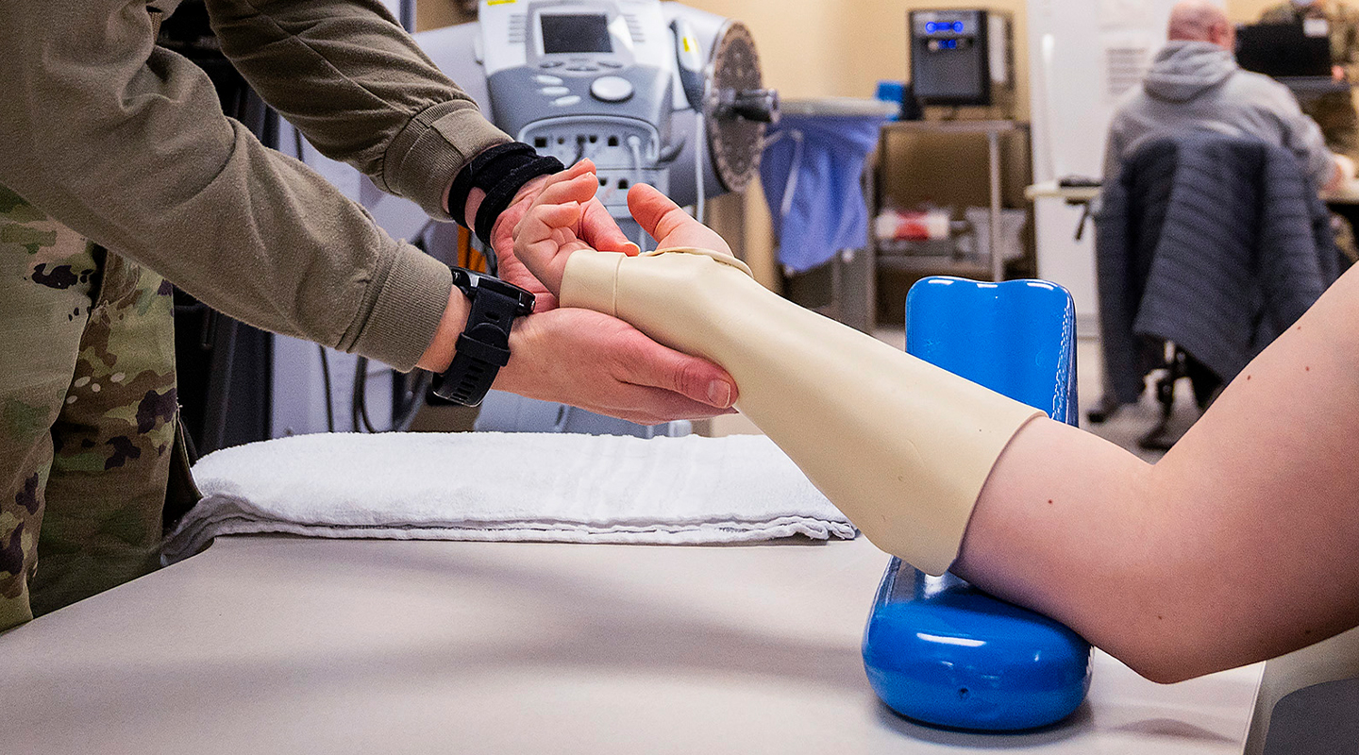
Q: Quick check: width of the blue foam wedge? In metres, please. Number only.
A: 0.11
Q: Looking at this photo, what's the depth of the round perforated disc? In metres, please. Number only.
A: 1.88
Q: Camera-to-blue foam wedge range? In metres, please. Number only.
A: 0.87
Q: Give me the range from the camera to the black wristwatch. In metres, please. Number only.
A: 1.03
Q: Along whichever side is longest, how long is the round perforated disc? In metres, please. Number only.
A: 0.19
